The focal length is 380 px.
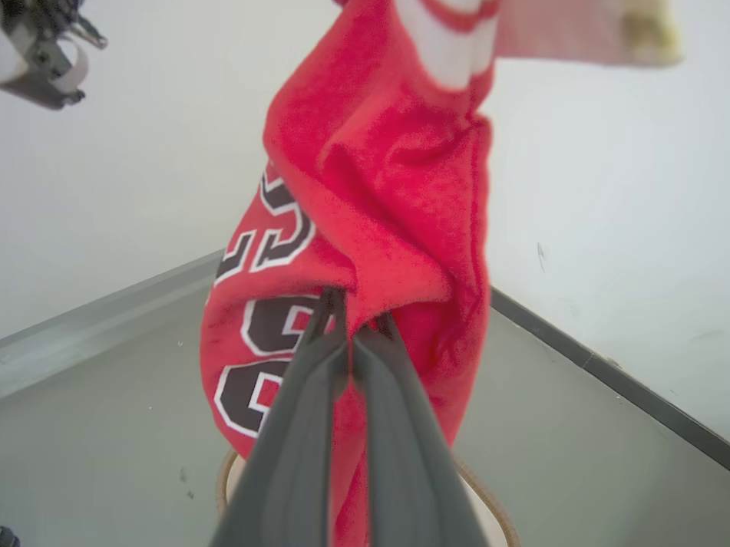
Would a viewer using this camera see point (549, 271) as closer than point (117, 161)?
No

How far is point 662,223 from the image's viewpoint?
0.59 meters

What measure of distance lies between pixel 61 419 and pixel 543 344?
863 mm

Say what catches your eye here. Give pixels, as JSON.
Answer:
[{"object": "jersey", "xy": [378, 182]}]

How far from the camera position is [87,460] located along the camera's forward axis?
1.586ft

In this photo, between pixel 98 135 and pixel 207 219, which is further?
pixel 207 219

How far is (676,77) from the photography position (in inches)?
20.72

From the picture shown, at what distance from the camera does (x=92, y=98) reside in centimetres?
54.5

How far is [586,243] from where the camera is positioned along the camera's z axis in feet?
2.24

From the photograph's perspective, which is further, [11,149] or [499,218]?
[499,218]

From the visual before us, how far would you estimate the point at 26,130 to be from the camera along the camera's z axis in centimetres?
50.7

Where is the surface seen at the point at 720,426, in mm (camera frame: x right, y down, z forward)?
(568, 245, 612)

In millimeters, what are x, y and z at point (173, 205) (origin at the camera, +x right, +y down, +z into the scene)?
(-349, -124, 676)

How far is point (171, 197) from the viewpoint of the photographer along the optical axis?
66.9 centimetres

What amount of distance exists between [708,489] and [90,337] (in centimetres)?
101.9

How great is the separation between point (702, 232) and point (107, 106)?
2.889 feet

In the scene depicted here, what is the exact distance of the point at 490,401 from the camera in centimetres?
61.7

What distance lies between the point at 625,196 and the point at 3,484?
994 mm
